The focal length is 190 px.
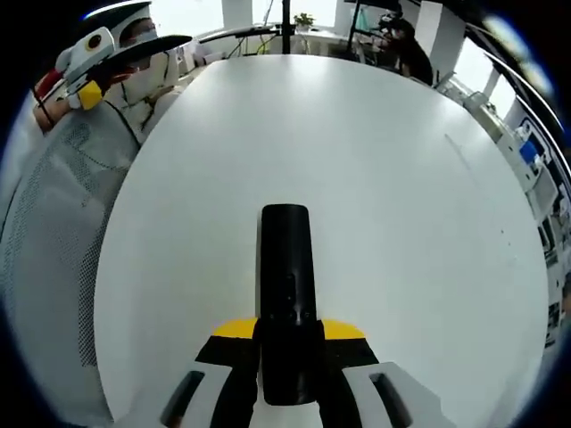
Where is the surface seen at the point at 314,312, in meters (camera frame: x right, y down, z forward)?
(0.018, 0.053, 0.110)

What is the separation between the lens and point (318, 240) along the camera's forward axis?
6.10 inches

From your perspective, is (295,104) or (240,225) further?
(295,104)

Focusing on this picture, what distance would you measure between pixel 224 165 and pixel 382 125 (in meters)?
0.245

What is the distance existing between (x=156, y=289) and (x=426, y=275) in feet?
0.816

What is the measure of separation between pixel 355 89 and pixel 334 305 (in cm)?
41.0

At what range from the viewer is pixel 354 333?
0.279ft

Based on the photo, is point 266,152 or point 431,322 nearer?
point 431,322

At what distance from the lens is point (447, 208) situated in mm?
175

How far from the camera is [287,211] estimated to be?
0.143 m

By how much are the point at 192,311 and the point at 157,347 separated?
5.3 cm

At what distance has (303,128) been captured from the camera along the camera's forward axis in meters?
0.220

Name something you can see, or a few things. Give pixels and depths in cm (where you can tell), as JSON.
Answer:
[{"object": "white table", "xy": [384, 178], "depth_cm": 18.7}, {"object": "mesh chair", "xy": [49, 232]}, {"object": "seated person", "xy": [406, 49]}, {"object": "black remote", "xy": [286, 290], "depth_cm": 11.6}]

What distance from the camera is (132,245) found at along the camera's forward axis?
5.79 inches

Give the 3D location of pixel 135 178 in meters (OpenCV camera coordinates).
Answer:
(-0.203, -0.068, 0.185)

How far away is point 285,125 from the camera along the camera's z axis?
0.730ft

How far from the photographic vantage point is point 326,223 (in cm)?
16.2

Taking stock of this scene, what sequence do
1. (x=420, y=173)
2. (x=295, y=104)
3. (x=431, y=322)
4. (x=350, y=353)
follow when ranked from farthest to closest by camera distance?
1. (x=295, y=104)
2. (x=420, y=173)
3. (x=431, y=322)
4. (x=350, y=353)
